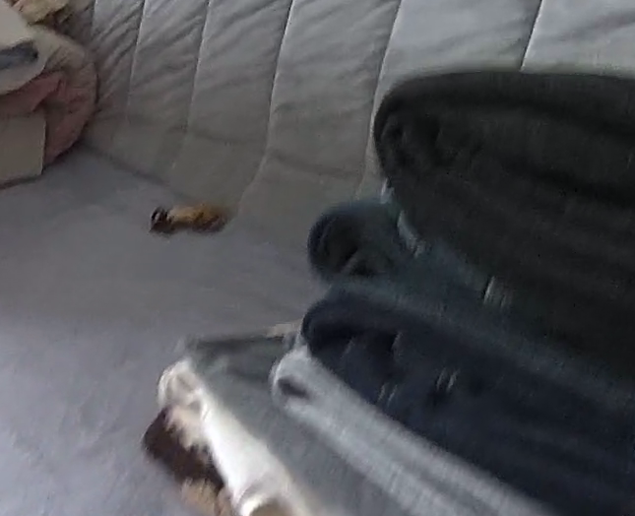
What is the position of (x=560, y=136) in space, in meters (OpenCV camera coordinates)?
(0.087, -0.047, 0.257)

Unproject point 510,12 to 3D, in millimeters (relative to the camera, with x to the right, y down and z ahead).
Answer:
(163, -218, 598)

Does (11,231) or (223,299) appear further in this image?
(11,231)

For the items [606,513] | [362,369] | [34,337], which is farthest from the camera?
[34,337]

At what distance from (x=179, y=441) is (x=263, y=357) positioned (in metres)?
0.09

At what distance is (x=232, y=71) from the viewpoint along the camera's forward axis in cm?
83.4

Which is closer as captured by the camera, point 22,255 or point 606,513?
point 606,513

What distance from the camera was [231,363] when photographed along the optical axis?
0.42m

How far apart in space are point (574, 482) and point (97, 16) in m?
0.99

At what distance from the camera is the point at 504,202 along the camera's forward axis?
27.4cm

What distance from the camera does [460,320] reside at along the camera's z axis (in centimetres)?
30.2

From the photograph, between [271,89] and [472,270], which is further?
[271,89]

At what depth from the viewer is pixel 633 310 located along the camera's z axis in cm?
23.9

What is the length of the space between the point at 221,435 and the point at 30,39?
2.270 feet

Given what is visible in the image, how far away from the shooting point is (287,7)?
2.532ft

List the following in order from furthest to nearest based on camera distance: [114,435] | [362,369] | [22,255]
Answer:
1. [22,255]
2. [114,435]
3. [362,369]

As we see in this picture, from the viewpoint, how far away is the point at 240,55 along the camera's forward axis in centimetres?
82.3

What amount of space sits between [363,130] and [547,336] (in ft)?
1.52

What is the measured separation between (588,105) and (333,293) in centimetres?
15.3

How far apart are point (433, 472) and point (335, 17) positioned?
0.54 metres

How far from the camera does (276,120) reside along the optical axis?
0.79m

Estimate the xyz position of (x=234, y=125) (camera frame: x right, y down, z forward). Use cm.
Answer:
(-9.3, -15.5, 83.8)

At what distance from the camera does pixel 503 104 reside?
273mm
